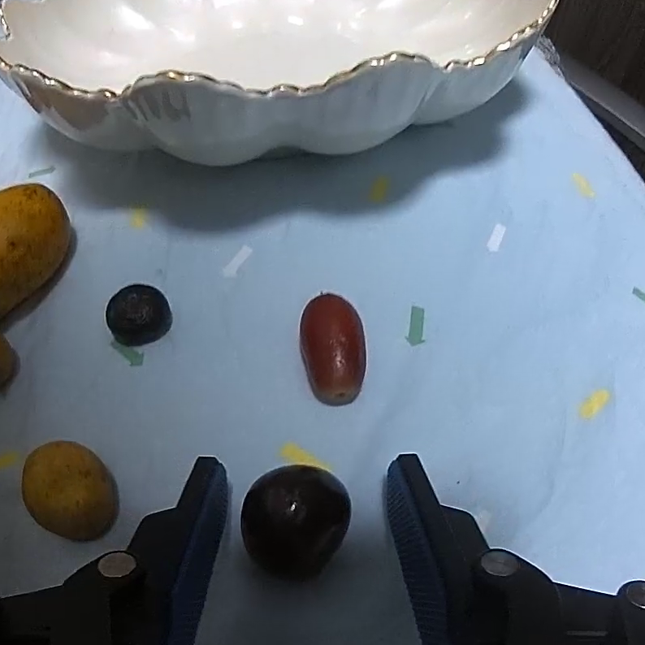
Which way should the camera turn, left or right, for the blueberry to still be visible after whatever is at the centre of the current view has left the frame?
[a] left
[b] right
Answer: [a] left
Which side of the red grape at (x=333, y=347), right or left in the camera view, faces away from the blueberry?
[a] right
[b] left
Answer: [a] right
In an upside-down mirrored copy of this picture, flipped only top to bottom, which half holds the part of the light blue cloth at (x=542, y=347): right or left?
[a] left
[b] right
Answer: [b] right
